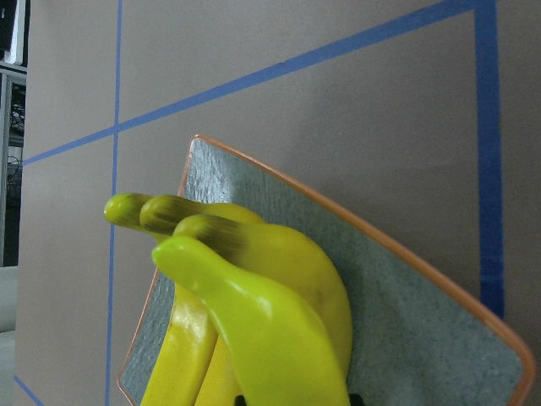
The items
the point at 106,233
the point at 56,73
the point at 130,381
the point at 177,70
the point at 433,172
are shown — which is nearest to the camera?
the point at 433,172

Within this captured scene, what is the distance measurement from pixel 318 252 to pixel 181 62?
11.12 inches

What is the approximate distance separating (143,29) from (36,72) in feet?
1.359

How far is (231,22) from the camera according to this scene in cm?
32.8

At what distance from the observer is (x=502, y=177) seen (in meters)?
0.182

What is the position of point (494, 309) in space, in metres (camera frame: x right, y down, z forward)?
(0.104, 0.048, 0.182)

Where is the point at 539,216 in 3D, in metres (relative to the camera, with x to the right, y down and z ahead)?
(0.118, 0.005, 0.171)

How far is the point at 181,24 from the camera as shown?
381mm

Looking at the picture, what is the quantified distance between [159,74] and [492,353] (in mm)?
384

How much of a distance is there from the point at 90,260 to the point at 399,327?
17.94 inches

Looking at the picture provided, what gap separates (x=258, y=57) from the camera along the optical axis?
0.994ft

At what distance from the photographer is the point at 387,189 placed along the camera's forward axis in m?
0.223

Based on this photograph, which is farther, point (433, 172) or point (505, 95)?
point (433, 172)

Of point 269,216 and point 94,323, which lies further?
point 94,323

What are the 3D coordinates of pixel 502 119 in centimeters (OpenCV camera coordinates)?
(10.9, -4.0, 18.3)

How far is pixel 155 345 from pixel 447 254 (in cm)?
20.2

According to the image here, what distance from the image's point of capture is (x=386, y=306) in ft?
0.554

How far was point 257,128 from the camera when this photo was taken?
301 mm

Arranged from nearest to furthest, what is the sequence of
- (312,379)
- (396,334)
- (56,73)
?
(312,379) → (396,334) → (56,73)

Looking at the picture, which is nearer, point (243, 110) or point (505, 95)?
point (505, 95)

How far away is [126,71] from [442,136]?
0.385m

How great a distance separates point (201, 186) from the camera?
249 mm

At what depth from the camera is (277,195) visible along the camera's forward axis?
0.207 m
